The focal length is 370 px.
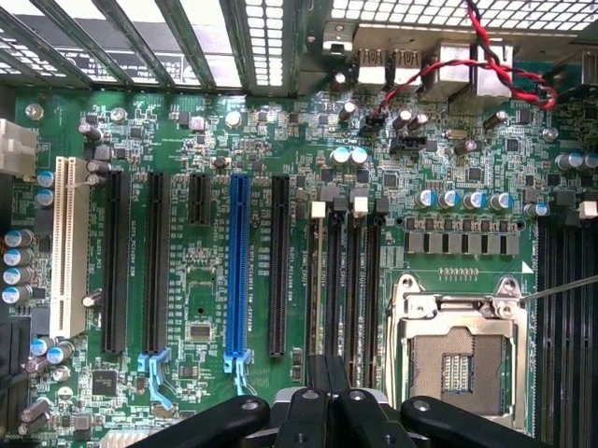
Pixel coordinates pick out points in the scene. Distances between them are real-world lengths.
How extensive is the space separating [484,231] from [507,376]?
7.9cm

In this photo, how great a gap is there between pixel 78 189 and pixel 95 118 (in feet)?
0.131

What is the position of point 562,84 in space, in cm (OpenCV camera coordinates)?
(13.7, -7.5, 18.9)

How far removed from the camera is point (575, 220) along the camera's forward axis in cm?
18.1

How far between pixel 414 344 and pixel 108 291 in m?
0.159

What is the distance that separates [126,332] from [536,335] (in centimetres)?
21.8

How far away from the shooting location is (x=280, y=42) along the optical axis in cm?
13.9

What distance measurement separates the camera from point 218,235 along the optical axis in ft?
0.629

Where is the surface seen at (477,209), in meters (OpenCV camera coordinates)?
(0.098, -0.010, 0.199)

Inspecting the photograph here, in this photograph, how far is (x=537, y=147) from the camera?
0.201m

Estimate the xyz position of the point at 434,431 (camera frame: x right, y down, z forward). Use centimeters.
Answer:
(3.2, 4.7, 8.5)

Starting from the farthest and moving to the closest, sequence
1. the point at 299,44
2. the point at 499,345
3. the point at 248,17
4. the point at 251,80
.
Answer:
the point at 499,345 > the point at 251,80 > the point at 299,44 > the point at 248,17

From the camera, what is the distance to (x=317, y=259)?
0.631 ft

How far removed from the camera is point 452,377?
0.195 metres

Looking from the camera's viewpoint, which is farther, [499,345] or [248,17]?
[499,345]

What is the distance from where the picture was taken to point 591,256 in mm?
198

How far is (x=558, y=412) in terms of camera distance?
7.77 inches

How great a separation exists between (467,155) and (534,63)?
0.181 feet

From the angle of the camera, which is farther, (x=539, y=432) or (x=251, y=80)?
(x=539, y=432)

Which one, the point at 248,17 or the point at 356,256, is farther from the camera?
the point at 356,256

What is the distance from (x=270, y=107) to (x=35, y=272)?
0.147 meters

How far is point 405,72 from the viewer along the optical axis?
18.2 centimetres

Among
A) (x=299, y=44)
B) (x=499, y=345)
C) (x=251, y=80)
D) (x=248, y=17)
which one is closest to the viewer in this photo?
(x=248, y=17)
